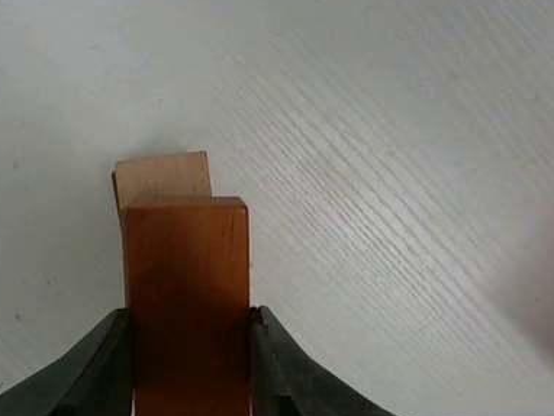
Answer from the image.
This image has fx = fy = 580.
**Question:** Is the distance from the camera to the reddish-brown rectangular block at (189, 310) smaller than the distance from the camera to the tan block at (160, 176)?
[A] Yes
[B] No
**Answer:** [A] Yes

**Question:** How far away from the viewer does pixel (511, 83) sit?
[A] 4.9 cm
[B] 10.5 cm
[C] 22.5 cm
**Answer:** [C] 22.5 cm

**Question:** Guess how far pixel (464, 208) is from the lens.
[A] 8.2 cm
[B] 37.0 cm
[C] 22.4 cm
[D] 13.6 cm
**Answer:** [C] 22.4 cm

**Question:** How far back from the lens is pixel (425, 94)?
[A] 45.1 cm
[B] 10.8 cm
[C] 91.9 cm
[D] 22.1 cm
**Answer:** [D] 22.1 cm

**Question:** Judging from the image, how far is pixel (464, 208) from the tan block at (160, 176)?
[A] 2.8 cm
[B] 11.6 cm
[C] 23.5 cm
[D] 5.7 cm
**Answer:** [B] 11.6 cm

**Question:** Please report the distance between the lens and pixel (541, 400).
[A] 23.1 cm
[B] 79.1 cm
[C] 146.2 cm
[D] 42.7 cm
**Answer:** [A] 23.1 cm

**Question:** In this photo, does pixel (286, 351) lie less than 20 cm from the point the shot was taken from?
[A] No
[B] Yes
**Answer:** [B] Yes

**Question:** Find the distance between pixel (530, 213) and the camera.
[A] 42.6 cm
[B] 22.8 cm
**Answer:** [B] 22.8 cm

